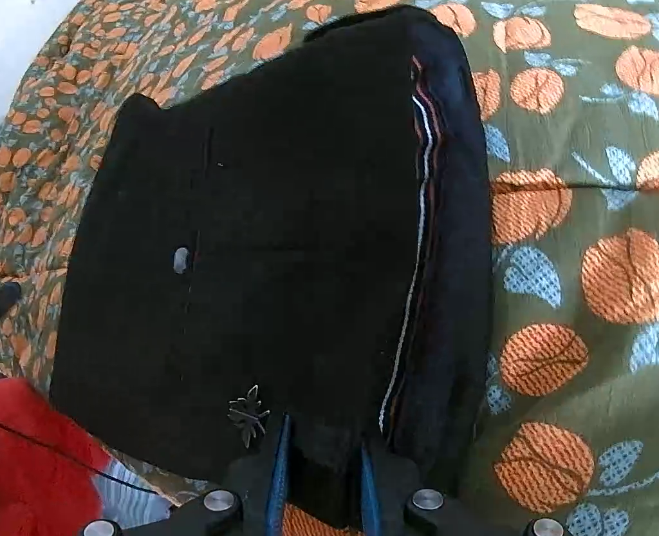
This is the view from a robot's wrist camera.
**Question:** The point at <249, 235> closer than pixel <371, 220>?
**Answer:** No

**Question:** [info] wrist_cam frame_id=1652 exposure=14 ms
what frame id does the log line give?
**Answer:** the frame id is 1652.

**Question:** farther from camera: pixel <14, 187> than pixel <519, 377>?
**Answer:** Yes

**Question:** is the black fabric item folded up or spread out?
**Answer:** folded up

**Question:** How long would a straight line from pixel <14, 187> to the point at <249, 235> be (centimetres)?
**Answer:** ~78.7 centimeters

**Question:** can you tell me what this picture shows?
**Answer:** a gripper is reaching toward a folded black piece of fabric with striped trim, lying on a green cloth printed with orange and blue plant shapes, with something red at the lower left.

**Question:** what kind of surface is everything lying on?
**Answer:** a green patterned fabric cover

